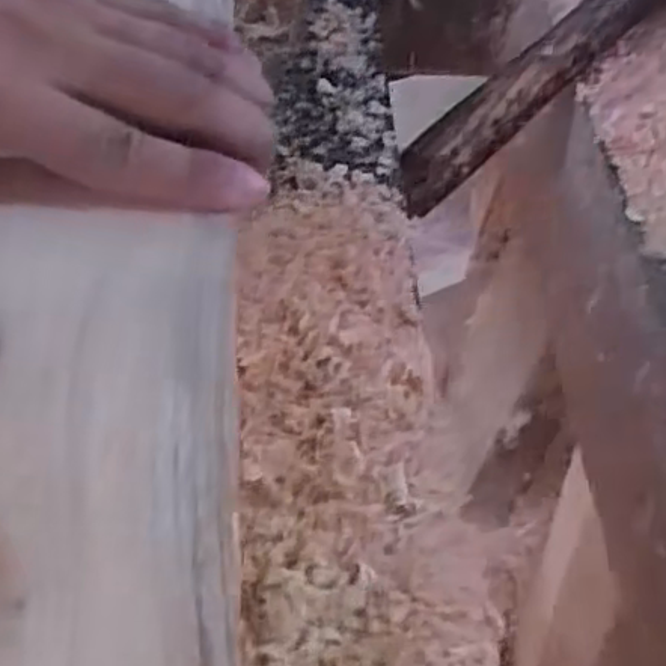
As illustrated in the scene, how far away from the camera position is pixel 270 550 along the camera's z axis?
28.5 cm

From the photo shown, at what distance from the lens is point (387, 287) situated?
0.352 meters

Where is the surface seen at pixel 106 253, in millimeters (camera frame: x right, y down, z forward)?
(-65, -23, 271)

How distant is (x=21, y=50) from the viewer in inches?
10.29

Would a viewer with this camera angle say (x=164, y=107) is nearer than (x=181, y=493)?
No

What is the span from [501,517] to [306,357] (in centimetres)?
49.1

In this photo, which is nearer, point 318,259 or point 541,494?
point 318,259

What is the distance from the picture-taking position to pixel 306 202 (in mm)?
373

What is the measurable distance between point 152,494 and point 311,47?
26.4 centimetres

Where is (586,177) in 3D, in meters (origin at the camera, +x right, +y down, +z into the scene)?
(0.113, -0.070, 0.416)

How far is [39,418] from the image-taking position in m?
0.237

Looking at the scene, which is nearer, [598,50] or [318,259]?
[318,259]

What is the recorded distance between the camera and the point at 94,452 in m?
0.233

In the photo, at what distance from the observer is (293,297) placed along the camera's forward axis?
1.119ft

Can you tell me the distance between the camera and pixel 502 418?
26.94 inches

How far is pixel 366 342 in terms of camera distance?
1.088 feet

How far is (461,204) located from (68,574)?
2.032 ft

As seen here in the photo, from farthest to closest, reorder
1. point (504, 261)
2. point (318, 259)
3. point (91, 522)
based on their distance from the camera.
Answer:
point (504, 261) > point (318, 259) > point (91, 522)

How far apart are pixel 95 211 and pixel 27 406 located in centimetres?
6.8

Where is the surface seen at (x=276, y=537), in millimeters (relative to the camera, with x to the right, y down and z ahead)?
(-17, 60, 288)

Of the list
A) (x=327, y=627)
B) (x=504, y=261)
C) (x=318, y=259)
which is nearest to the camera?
(x=327, y=627)

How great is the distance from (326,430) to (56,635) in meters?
0.118

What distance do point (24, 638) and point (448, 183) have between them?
28.5 centimetres
